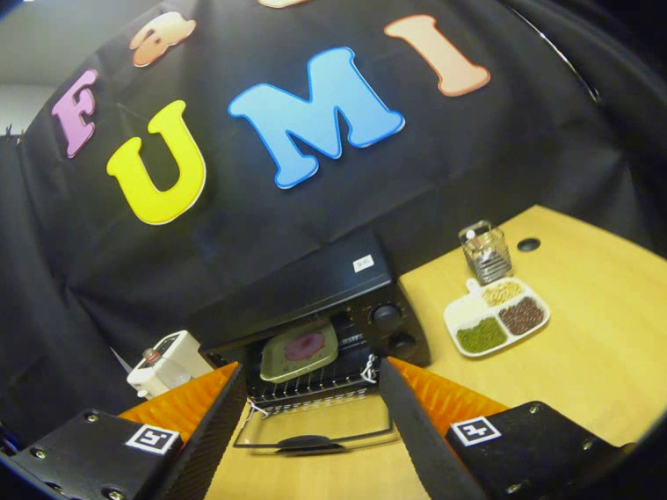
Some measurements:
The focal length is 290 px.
What's the distance to point (x=268, y=92) from the camera position?
a) 58.1cm b) 88.2cm
-> a) 58.1cm
What's the distance to point (x=443, y=109) from the camera position?
a) 58.6cm b) 31.9cm
-> a) 58.6cm
What's the distance to the oven seen at (x=302, y=291) from the camera position?
a) 74.8cm b) 44.2cm
-> b) 44.2cm
What's the distance to point (x=79, y=249) from the camera position?
a) 135.9cm b) 73.0cm c) 470.4cm d) 252.8cm
-> b) 73.0cm
What's the distance to point (x=141, y=180) from the camera position?
a) 32.4cm b) 64.5cm c) 128.6cm d) 16.3cm
-> b) 64.5cm
What's the distance to point (x=511, y=235) from the camera position?
a) 24.4cm b) 38.6cm c) 61.1cm
-> c) 61.1cm
